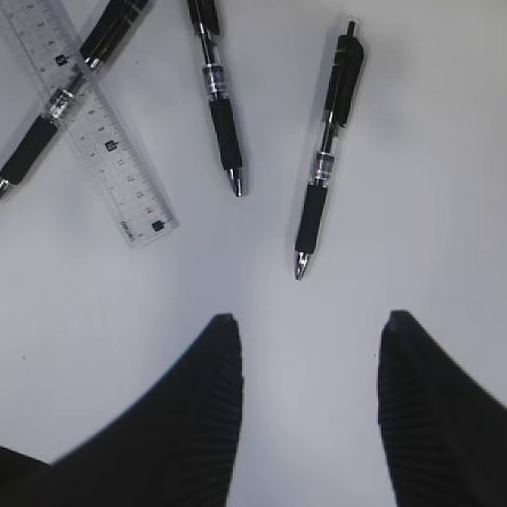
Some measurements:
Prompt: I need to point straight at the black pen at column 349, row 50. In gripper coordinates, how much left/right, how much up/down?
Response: 28 mm right, then 26 mm up.

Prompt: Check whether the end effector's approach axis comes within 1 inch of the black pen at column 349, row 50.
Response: Nope.

